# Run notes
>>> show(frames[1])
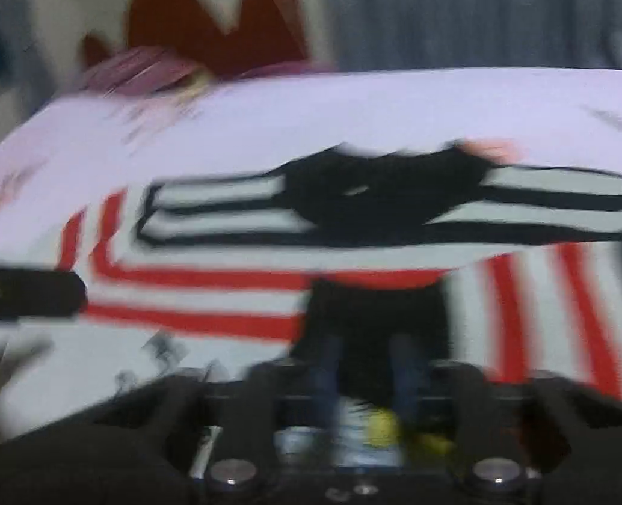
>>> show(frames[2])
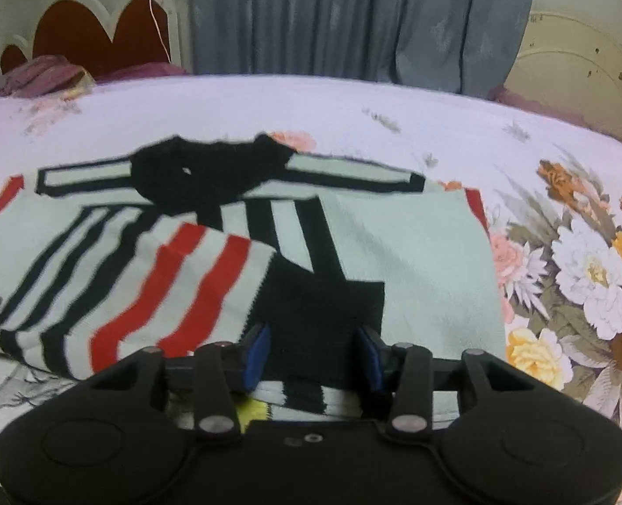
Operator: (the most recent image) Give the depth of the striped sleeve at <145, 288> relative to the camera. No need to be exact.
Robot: 18 cm
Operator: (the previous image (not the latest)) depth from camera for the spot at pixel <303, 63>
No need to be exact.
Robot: 164 cm
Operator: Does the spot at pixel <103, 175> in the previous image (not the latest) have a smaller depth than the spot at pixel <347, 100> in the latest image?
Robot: no
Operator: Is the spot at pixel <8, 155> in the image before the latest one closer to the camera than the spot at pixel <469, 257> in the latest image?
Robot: no
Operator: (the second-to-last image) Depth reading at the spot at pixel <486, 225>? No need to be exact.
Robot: 26 cm
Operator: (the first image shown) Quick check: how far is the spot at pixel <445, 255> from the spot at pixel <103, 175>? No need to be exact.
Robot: 41 cm
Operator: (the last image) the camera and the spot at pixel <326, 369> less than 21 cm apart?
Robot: yes
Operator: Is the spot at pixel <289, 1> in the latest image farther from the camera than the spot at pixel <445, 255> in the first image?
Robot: yes
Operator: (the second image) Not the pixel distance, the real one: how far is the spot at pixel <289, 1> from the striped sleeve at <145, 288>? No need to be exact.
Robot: 143 cm
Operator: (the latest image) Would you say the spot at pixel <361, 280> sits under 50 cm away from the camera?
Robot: yes
